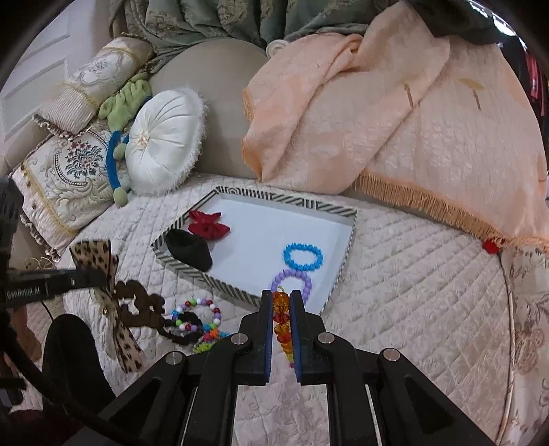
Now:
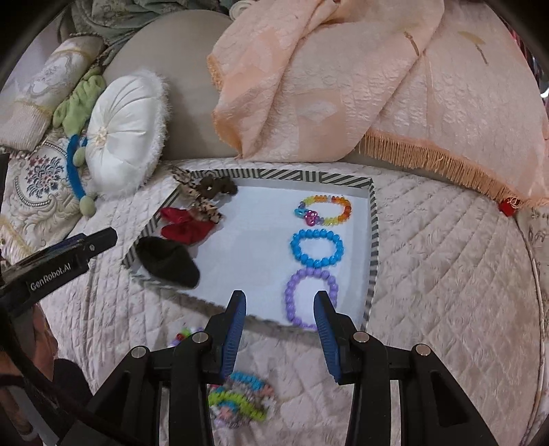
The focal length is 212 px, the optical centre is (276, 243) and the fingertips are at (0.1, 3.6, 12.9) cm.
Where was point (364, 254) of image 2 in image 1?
[338, 266]
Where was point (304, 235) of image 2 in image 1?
[295, 247]
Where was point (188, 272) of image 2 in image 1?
[203, 260]
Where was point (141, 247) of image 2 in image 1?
[170, 236]
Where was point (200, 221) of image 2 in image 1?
[220, 224]
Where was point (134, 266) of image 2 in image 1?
[161, 249]
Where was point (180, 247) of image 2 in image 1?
[203, 239]
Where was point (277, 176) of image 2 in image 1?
[284, 201]
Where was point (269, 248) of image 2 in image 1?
[267, 252]
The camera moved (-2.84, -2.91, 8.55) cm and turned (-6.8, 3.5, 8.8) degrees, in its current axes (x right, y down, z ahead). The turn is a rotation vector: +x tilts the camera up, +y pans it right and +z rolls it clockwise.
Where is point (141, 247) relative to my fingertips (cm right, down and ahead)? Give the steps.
In image 1: (170, 236)
Lens distortion: noticeable, but triangulation still works here
Corrected for the turn = (170, 236) rotated by (6.8, -3.5, -8.8) degrees = (151, 228)
Shift in y = 228 - 247 = -19 px
Pixels from centre = 228 - 243 = -15 px
Depth = (focal length * move down - pixels from centre * move ahead) / shift = (212 * (-2.91) - (-15) * 8.55) / (-19) = (-616.92 - (-128.25)) / (-19) = -488.67 / (-19) = 25.7 cm
Right of the camera ~ -19.1 cm
Down from the camera ~ 0.5 cm
Offset = (right, down, depth) - fingertips = (-19.1, 0.5, 25.7) - (0.1, 3.6, 12.9) = (-19.2, -3.1, 12.8) cm
Between the fingers? no
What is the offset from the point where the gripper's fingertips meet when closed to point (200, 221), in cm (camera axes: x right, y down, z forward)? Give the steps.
In image 1: (220, 224)
Lens distortion: too large to triangulate
Depth ~ 30.6 cm
Right of the camera ~ -11.4 cm
Down from the camera ~ -3.3 cm
Offset = (right, down, depth) - fingertips = (-11.4, -3.3, 30.6) - (0.1, 3.6, 12.9) = (-11.5, -6.9, 17.7) cm
Between the fingers? no
